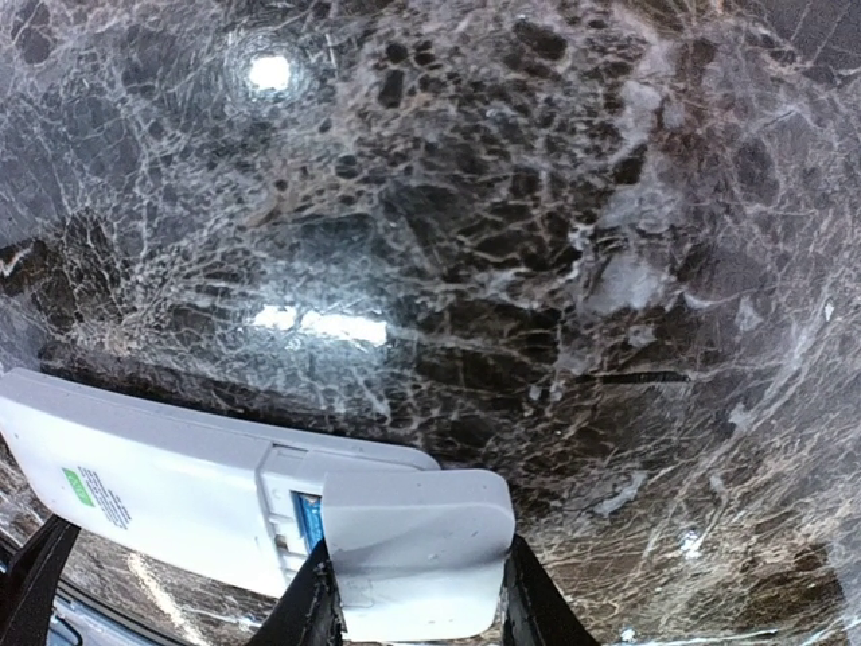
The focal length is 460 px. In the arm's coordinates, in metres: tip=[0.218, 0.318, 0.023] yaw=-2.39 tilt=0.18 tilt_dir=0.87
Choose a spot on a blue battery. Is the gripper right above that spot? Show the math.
Blue battery: at (306, 504)
Going straight down, the gripper lands at: (419, 557)
Error right in the picture ≈ -0.023 m
Error up in the picture ≈ 0.017 m
Picture right, in the arm's axes = (cos(yaw), sin(yaw)) = (cos(-2.39), sin(-2.39)) = (-0.731, -0.683)
Picture up, in the arm's axes = (-sin(yaw), cos(yaw)) = (0.683, -0.731)
Move = error right × picture right + error up × picture up = -0.023 × (-0.731, -0.683) + 0.017 × (0.683, -0.731) = (0.028, 0.003) m
New position = tip + move = (0.218, 0.318) + (0.028, 0.003) = (0.246, 0.321) m
Length of the move = √(0.028² + 0.003²) = 0.028 m
Lined up (within 0.02 m)? 0.028 ≥ 0.02, so no
